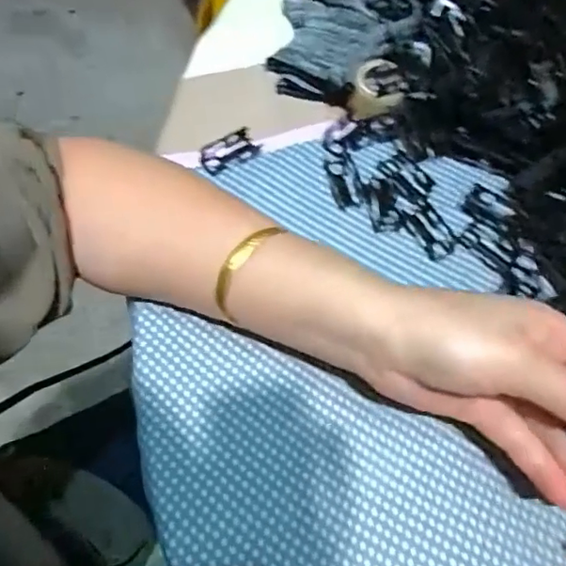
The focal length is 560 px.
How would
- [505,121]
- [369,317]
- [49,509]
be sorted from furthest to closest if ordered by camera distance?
[49,509] > [505,121] > [369,317]

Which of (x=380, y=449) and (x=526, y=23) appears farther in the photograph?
(x=526, y=23)

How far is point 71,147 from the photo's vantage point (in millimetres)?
311

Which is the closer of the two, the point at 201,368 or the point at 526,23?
the point at 201,368

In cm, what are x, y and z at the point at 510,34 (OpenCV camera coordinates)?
(15.0, -16.4, 37.1)

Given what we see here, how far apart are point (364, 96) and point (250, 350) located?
194mm

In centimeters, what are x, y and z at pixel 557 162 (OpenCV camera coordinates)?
(17.1, -7.5, 34.9)

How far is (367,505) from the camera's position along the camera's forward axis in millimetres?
277

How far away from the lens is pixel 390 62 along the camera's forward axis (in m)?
0.39

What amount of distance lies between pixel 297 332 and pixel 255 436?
0.211ft

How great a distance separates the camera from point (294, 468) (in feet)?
0.93

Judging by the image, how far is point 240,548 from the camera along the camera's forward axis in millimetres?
264

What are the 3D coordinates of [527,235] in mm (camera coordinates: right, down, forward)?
(152, -29, 348)

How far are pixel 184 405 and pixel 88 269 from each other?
0.300 feet

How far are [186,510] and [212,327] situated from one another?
0.10 metres

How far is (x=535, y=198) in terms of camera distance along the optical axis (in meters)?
0.35

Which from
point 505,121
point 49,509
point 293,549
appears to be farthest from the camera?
point 49,509

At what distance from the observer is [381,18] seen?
41.1cm

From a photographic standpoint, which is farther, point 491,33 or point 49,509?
point 49,509

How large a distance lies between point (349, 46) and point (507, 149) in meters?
0.13

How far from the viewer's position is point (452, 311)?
0.23 meters

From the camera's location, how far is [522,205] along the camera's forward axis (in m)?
0.35

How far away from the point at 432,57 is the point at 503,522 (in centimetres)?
29.8
